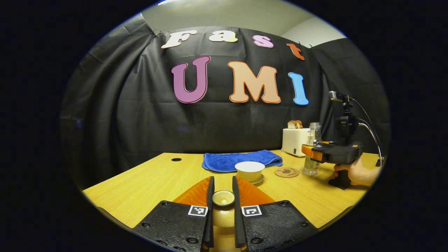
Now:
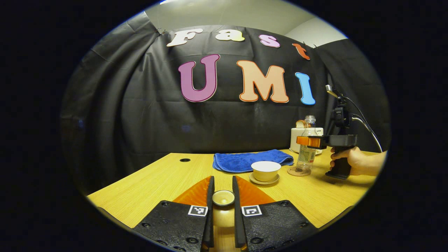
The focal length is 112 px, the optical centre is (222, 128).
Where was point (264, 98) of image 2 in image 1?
[255, 99]
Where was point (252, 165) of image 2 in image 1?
[236, 165]
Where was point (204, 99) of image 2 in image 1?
[195, 100]
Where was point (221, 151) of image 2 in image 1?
[211, 151]
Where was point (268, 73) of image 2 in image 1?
[260, 73]
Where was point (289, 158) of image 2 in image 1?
[277, 158]
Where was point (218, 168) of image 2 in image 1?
[206, 168]
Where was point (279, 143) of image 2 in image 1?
[270, 143]
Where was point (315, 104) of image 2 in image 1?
[309, 104]
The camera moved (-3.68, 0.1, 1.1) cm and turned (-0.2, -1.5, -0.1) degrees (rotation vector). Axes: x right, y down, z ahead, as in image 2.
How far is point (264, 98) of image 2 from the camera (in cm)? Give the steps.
Same point in image 1: (255, 99)
Lens distortion: too large to triangulate
Depth by eye ≈ 61.1 cm
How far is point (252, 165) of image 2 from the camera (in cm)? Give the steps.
Same point in image 1: (236, 165)
Lens distortion: too large to triangulate
Depth by eye ≈ 30.2 cm
